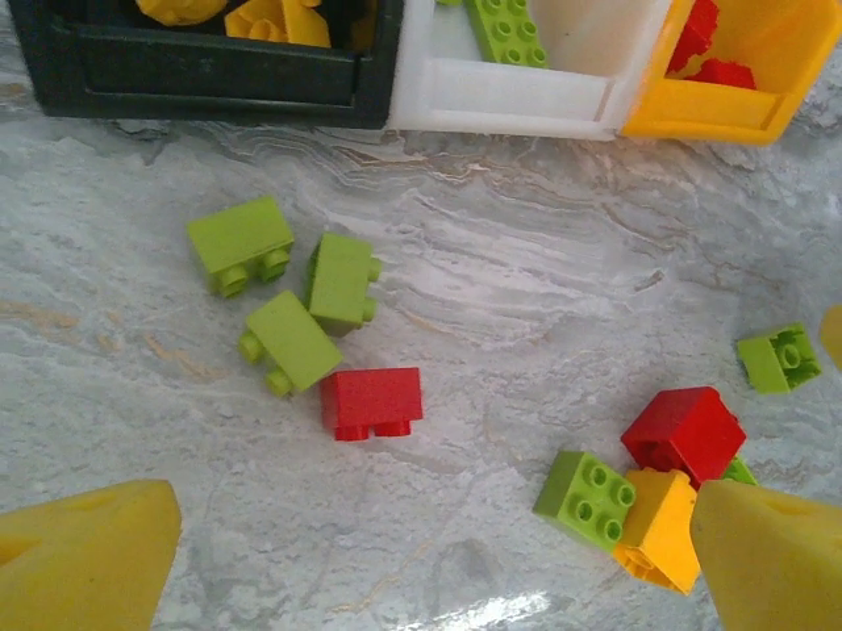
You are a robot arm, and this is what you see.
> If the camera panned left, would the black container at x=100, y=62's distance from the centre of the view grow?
No.
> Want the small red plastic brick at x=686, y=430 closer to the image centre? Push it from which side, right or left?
Right.
